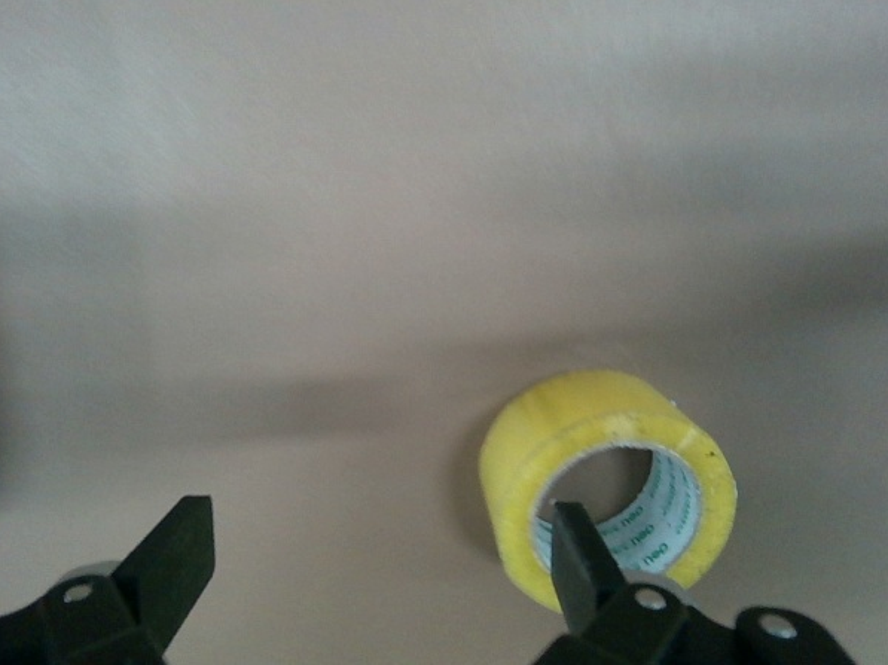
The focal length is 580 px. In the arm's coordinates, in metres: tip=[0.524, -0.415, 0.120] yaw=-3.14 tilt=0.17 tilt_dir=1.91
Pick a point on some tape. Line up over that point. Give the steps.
Tape: pixel (574, 415)
Going straight down, the gripper lands at: (384, 380)
Offset right in the picture ≈ 0.082 m
Offset up in the picture ≈ -0.004 m
Picture right, in the arm's axes = (cos(yaw), sin(yaw)) = (cos(-3.14), sin(-3.14)) = (-1.000, -0.002)
Picture up, in the arm's axes = (-sin(yaw), cos(yaw)) = (0.002, -1.000)
Move = offset right × picture right + offset up × picture up = 0.082 × (-1.000, -0.002) + (-0.004) × (0.002, -1.000) = (-0.082, 0.004) m
Target = tip + move = (0.524, -0.415) + (-0.082, 0.004) = (0.442, -0.411) m
Distance to move = √((-0.082)² + 0.004²) = 0.082 m
Lined up before the move (within 0.02 m)? 0.082 ≥ 0.02, so no
